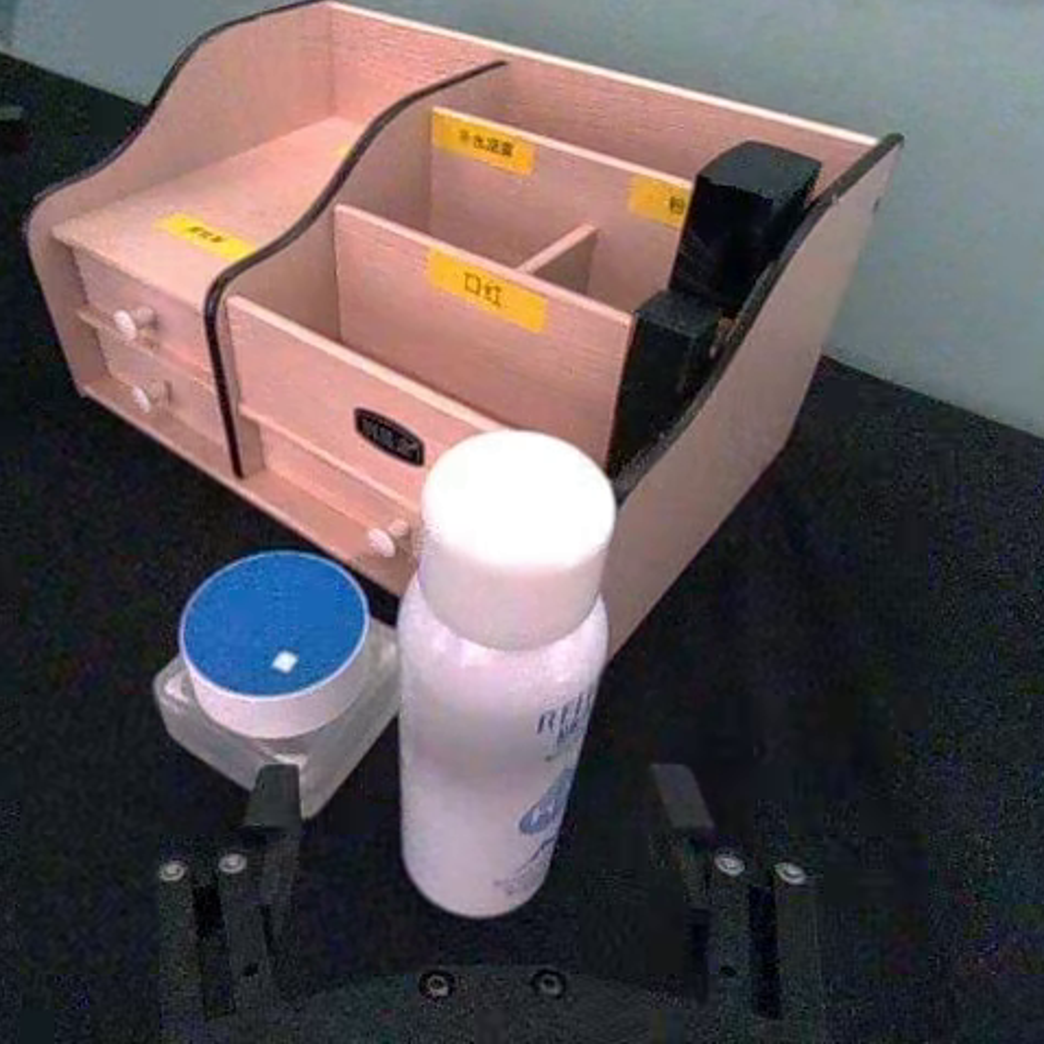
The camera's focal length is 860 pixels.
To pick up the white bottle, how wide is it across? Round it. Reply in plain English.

The white bottle has a width of 4 cm.

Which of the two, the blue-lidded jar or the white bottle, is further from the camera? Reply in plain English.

Ranking the blue-lidded jar and the white bottle by depth, the farther comes out as the blue-lidded jar.

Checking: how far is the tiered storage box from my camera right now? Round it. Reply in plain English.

The image puts the tiered storage box at a depth of 35 cm.

